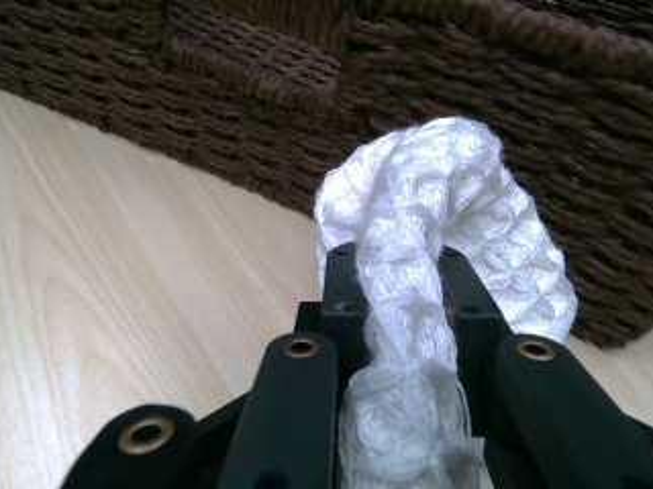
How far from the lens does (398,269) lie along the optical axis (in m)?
0.081

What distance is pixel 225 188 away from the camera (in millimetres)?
238

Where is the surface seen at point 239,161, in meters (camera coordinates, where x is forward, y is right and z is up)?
(0.224, -0.043, 0.041)

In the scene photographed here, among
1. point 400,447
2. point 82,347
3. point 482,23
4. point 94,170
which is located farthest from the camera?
point 94,170

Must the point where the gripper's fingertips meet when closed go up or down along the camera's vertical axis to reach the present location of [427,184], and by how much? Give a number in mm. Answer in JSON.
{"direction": "up", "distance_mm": 19}

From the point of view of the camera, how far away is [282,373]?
0.065 metres

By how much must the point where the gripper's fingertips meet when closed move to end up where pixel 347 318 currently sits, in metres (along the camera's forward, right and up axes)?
(-0.034, -0.011, -0.006)

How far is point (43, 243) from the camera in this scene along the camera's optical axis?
20.5 cm

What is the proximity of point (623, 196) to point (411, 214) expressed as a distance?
0.332 ft

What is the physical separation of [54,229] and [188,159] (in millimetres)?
72

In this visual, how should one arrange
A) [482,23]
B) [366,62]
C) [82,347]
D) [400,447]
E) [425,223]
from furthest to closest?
[82,347], [366,62], [482,23], [425,223], [400,447]

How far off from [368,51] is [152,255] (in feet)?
0.427

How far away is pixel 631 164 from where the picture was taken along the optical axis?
0.442 ft

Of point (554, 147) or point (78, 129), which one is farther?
point (78, 129)

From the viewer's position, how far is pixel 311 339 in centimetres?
7.3

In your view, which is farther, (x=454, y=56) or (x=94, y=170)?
(x=94, y=170)

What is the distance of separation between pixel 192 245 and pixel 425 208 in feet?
0.490

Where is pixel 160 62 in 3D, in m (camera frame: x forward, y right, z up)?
(0.198, -0.073, 0.080)

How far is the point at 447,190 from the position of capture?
0.089 meters

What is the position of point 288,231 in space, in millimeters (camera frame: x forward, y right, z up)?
(223, -18, 7)

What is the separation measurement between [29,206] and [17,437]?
0.111 m

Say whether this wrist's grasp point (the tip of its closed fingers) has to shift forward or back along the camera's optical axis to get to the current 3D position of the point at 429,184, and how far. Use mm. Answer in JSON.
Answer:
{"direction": "back", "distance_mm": 24}

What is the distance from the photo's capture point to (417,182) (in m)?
0.089

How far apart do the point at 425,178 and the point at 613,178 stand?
0.300ft

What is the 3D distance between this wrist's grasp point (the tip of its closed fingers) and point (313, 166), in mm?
101

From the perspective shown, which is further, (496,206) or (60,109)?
(60,109)

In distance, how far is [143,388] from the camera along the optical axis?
6.57 inches
